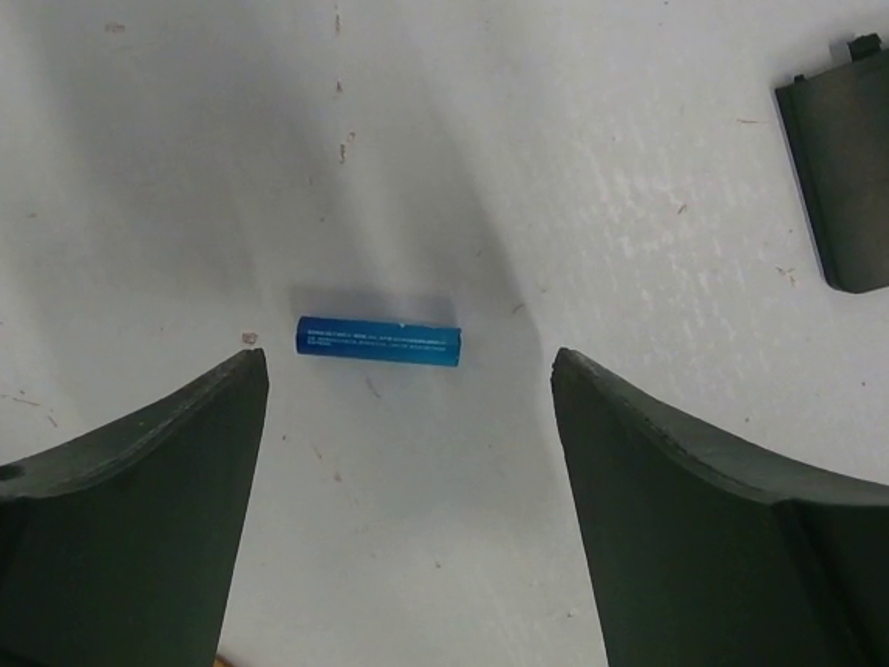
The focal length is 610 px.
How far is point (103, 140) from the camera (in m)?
0.160
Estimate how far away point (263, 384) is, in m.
0.148
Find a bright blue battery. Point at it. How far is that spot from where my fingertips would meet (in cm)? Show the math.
Where the fingertips would meet: at (409, 366), depth ≈ 14.9 cm
Bright blue battery: at (322, 336), depth ≈ 16.2 cm
Ahead = object depth - fingertip depth = 16.2 - 14.9 = 1.3 cm
Right of the fingertips ≈ -2.3 cm
Down from the fingertips ≈ -0.6 cm
Straight-line distance = √(ahead² + right² + down²) = √(1.3² + (-2.3)² + (-0.6)²) = 2.7 cm
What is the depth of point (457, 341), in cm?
16.1
